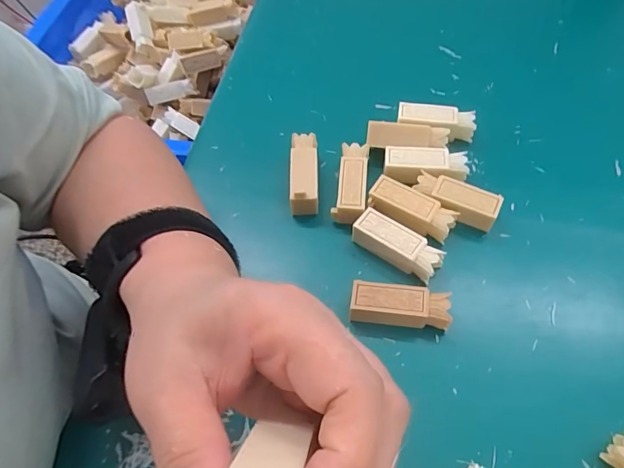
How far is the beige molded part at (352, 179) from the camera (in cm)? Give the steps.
Opposite edges: (358, 144), (344, 225)
Physical size ~ 5.9 cm
Size in pixels = sqrt((358 - 344)**2 + (225 - 144)**2) = 82 px
Focal length ~ 430 px
Distance = focal length * physical size / size in pixels = 430 * 5.9 / 82 = 30.9 cm
